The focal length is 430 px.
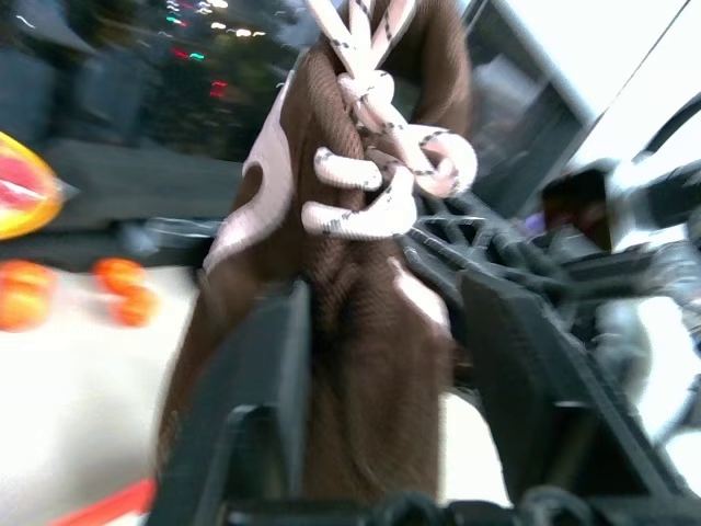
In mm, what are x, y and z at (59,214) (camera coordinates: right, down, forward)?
(-265, -45, 390)

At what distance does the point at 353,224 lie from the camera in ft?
0.313

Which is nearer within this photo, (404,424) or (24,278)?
(404,424)

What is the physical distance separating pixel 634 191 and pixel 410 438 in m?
0.125

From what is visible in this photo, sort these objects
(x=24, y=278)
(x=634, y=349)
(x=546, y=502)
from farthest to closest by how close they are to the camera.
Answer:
(x=24, y=278), (x=634, y=349), (x=546, y=502)

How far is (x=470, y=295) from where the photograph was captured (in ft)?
0.298

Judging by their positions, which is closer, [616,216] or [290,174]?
[290,174]

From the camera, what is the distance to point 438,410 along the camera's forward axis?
0.319 ft

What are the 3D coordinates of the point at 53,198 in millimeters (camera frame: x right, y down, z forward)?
(-260, -57, 374)

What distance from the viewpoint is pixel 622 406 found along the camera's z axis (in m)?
0.065

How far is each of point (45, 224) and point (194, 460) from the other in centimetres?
41.2

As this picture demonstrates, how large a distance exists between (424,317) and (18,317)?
392 millimetres

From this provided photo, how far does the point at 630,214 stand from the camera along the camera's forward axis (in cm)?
15.1

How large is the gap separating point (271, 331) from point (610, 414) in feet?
0.183

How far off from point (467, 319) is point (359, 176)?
0.124 feet

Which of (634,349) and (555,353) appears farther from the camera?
(634,349)

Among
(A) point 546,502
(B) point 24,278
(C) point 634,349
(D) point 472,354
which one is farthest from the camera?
(B) point 24,278

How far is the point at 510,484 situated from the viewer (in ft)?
0.249

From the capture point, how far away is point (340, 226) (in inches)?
3.77

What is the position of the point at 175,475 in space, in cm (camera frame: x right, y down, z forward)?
(-2.7, 3.3, 6.7)

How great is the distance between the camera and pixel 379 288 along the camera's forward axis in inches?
3.83

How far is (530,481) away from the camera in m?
0.071

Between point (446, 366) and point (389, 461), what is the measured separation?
0.024 meters
